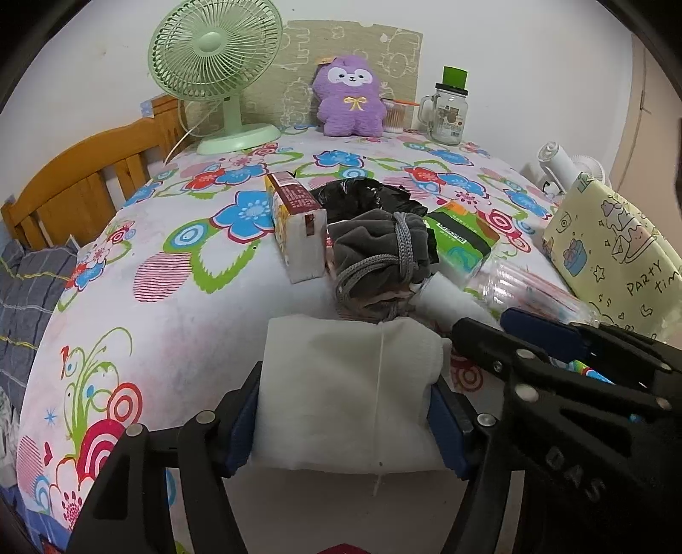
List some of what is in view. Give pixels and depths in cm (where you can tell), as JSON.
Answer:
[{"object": "yellow bag", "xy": [614, 260]}, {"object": "folded white cloth", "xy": [347, 392], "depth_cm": 9.1}]

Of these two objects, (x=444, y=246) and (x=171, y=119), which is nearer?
(x=444, y=246)

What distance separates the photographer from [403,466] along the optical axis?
3.29 inches

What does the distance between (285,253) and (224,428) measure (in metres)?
0.10

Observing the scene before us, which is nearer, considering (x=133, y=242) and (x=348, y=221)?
(x=348, y=221)

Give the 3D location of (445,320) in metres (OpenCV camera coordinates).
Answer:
(0.055, 0.012, 0.134)

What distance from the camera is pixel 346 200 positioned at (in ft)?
0.63

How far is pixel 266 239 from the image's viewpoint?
19.8 centimetres

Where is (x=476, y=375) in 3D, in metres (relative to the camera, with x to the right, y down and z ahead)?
(0.074, 0.043, 0.128)

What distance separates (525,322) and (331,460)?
0.393 ft

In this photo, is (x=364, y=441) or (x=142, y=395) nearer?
(x=364, y=441)

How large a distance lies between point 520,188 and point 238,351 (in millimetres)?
467

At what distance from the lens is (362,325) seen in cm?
10.8

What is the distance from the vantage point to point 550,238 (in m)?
0.20

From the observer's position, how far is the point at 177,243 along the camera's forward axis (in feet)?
0.64

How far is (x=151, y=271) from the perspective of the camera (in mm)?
171

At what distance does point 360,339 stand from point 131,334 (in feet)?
0.49

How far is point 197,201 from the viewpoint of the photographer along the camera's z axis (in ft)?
0.81
